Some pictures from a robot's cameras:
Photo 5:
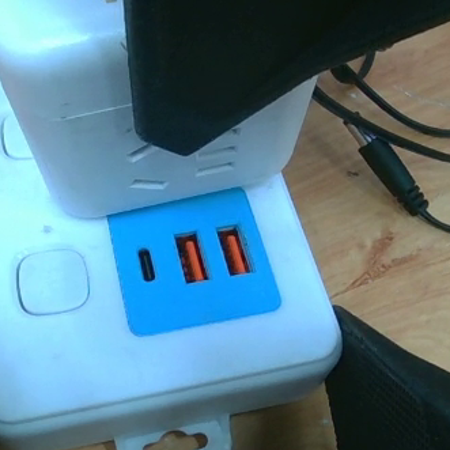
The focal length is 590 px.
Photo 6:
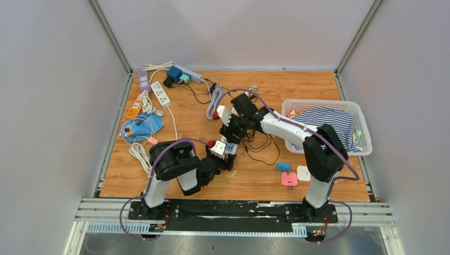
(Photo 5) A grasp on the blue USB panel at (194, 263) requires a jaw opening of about 1.3 inches.
